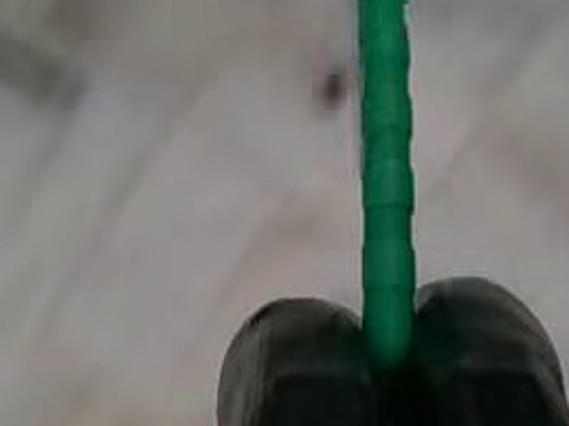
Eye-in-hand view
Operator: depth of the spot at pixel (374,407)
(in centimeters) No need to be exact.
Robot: 7
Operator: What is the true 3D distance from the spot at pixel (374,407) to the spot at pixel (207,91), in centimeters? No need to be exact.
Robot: 86
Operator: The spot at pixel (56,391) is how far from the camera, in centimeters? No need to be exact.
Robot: 81
